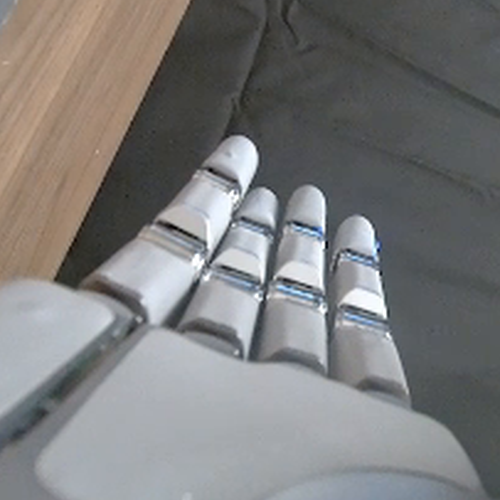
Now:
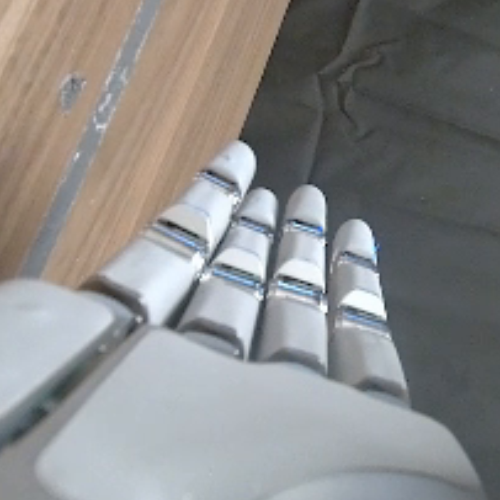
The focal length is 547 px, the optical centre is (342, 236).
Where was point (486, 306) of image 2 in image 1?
[401, 231]
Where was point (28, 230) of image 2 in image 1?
out of view
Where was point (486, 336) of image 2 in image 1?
[398, 258]
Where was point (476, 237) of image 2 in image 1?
[400, 165]
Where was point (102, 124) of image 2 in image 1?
out of view
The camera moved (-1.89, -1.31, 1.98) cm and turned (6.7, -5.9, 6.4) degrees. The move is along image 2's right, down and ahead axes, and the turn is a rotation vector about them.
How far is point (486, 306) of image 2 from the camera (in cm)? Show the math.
In image 1: (401, 231)
Lens distortion: small
Corrected for the turn = (401, 231) rotated by (-6.7, 5.9, -6.4) degrees = (462, 286)
Shift in x = 462 - 486 = -24 px
Pixels from centre = 462 - 342 = 120 px
Depth = (focal length × move right - pixels from centre × move ahead) / shift = (547 × (-1.89) - 120 × 1.98) / (-24) = (-1033.83 - 237.6) / (-24) = -1271.43 / (-24) = 53.0 cm
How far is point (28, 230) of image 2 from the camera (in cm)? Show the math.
In image 1: out of view, so can't triangulate
Depth by eye ≈ 22.8 cm
